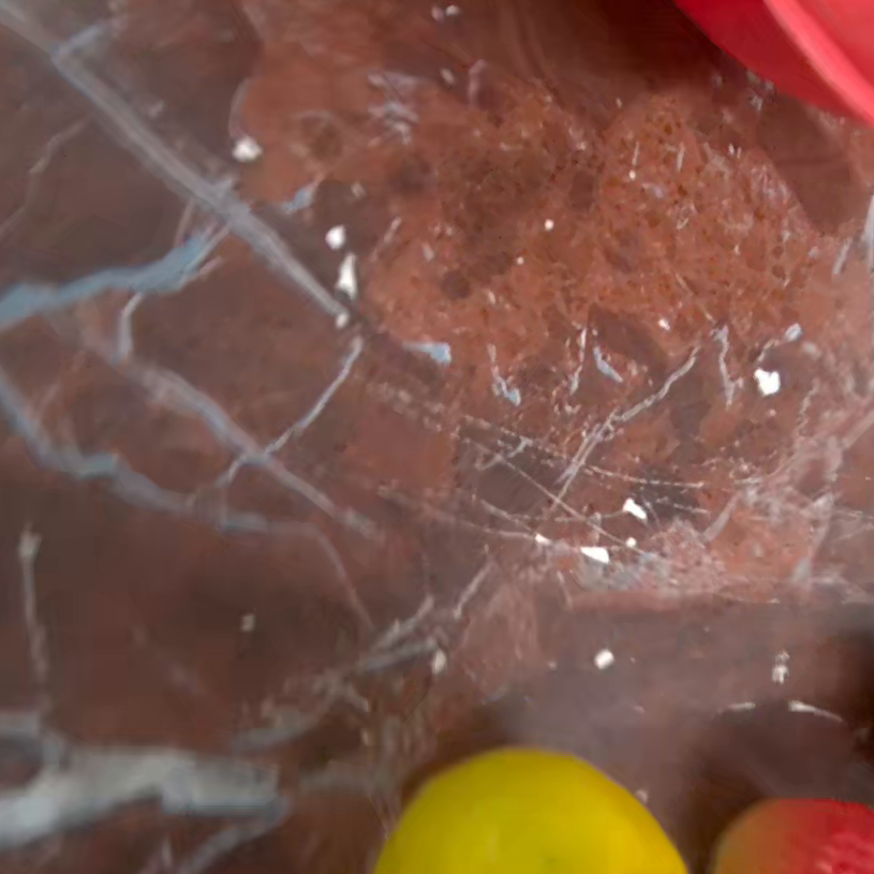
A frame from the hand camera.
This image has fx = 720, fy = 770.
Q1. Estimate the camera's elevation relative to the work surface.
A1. ~10.8 cm

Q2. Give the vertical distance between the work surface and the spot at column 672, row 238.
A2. ~0.0 cm

